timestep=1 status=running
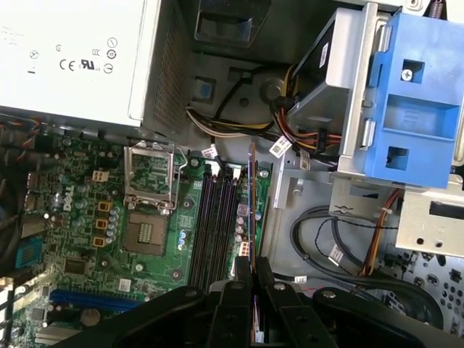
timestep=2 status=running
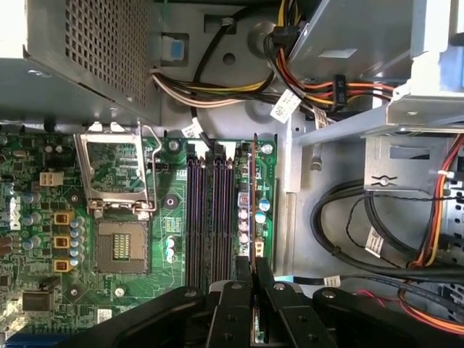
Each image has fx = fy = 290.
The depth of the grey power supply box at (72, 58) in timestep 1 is 6 inches.
